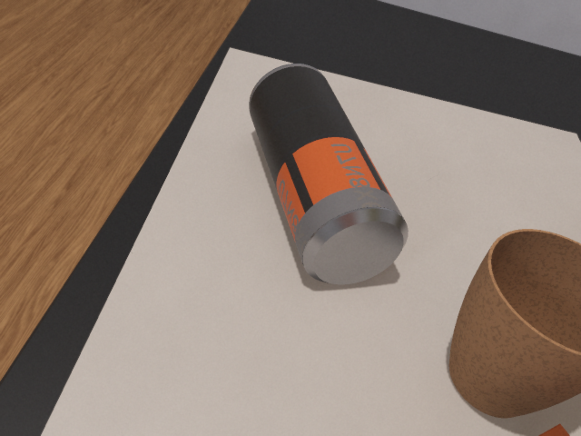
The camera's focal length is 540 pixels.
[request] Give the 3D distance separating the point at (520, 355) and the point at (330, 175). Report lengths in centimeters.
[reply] 11
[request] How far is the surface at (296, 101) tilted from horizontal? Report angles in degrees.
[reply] 25
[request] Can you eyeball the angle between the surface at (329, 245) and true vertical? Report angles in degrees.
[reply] 0
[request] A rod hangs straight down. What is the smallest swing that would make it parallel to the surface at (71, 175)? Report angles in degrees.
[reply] 90
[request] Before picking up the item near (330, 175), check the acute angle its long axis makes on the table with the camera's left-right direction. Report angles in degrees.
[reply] 75
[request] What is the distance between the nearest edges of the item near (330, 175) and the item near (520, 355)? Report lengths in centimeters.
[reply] 4
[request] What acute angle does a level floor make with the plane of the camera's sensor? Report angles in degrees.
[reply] 47
